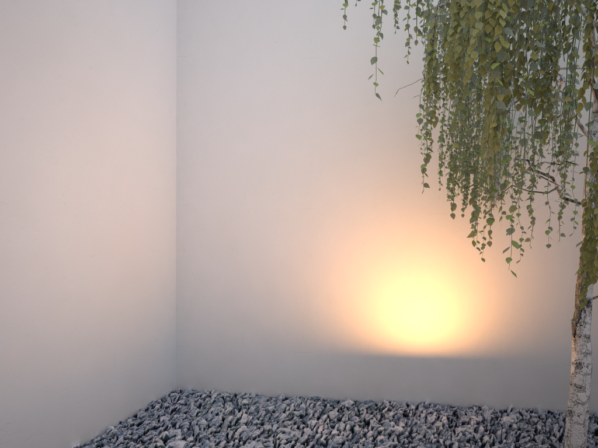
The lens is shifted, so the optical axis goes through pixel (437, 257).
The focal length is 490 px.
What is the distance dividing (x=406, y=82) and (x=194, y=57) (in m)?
1.27

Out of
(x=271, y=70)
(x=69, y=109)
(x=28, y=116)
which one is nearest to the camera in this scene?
(x=28, y=116)

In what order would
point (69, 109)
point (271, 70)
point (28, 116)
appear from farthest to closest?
1. point (271, 70)
2. point (69, 109)
3. point (28, 116)

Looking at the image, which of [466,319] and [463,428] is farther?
[466,319]

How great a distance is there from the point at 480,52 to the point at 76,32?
192 cm

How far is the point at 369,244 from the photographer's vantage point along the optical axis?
2927 mm

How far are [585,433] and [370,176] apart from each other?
1818 mm

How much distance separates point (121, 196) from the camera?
2.52 meters

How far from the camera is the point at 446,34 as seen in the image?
190 centimetres

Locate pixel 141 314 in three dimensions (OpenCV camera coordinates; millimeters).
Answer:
(-1637, 317, 2728)

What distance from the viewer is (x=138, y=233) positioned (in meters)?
2.67

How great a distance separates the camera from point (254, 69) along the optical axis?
2.89 metres

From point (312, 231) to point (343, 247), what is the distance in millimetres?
212

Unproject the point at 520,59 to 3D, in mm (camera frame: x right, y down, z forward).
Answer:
(236, -591, 1469)

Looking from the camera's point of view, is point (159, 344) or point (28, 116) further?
point (159, 344)

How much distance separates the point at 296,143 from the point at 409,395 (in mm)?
1667

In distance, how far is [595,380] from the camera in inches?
114

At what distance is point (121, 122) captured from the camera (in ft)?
8.17

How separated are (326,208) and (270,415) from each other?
122cm

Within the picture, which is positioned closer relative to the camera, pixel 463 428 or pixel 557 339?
pixel 463 428

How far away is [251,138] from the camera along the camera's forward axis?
2922mm

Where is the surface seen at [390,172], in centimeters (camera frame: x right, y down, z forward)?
(-28, -50, 288)

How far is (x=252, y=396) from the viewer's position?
2.99 meters
